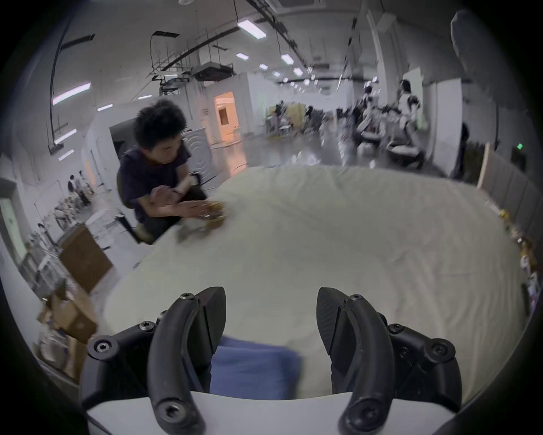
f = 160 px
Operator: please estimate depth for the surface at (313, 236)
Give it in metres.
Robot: About 0.470 m from the camera.
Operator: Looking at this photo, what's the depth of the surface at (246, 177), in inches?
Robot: It's 37.8 in away.
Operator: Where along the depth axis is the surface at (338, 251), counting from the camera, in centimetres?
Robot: It's about 40.8 cm away.
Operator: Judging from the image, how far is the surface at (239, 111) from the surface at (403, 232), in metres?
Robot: My estimate is 7.267 m.
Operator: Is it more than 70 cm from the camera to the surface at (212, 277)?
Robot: No
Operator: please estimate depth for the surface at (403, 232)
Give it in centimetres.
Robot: Around 41.1 cm.
